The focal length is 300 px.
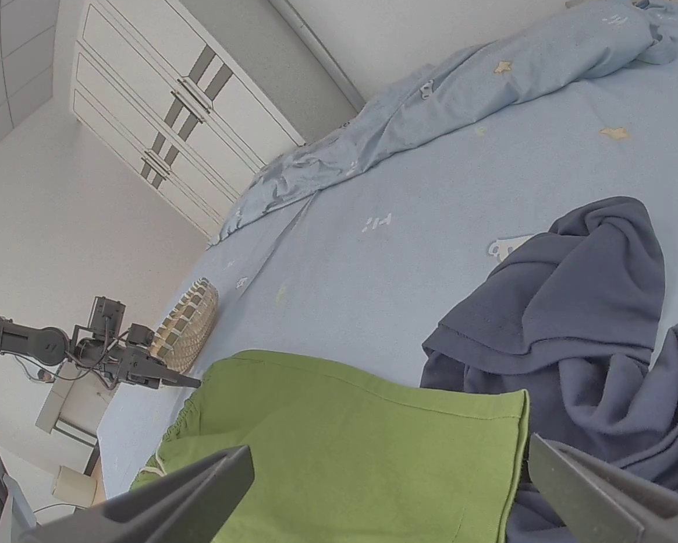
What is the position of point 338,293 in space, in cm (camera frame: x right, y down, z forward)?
(-0.1, 2.8, 39.1)

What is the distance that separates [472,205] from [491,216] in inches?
1.47

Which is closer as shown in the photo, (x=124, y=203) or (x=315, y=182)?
(x=315, y=182)

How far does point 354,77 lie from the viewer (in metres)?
1.532

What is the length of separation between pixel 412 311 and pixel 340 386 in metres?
0.098

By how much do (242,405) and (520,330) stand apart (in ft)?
1.017

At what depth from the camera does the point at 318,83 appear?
4.863 feet

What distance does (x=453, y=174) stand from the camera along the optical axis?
402 millimetres

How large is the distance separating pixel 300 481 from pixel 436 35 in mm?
1671

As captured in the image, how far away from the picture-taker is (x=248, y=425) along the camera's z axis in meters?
0.298

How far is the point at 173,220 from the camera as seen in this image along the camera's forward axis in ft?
8.000

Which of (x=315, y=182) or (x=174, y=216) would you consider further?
(x=174, y=216)

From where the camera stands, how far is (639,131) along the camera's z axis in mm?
218

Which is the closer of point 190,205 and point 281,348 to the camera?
point 281,348

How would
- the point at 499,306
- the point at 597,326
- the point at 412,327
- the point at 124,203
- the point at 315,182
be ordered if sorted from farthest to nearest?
the point at 124,203 → the point at 315,182 → the point at 412,327 → the point at 499,306 → the point at 597,326

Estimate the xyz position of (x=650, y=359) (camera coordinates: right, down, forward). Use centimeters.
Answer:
(16.8, 4.5, 10.7)

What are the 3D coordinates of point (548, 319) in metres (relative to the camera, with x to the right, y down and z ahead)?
(0.119, 0.026, 0.145)

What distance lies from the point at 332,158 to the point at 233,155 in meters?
1.125

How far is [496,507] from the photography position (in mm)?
95

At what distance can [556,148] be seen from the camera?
29.3 cm

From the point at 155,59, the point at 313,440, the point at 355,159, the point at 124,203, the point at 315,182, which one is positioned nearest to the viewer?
the point at 313,440

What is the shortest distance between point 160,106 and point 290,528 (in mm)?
2011

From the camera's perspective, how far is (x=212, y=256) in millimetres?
1210
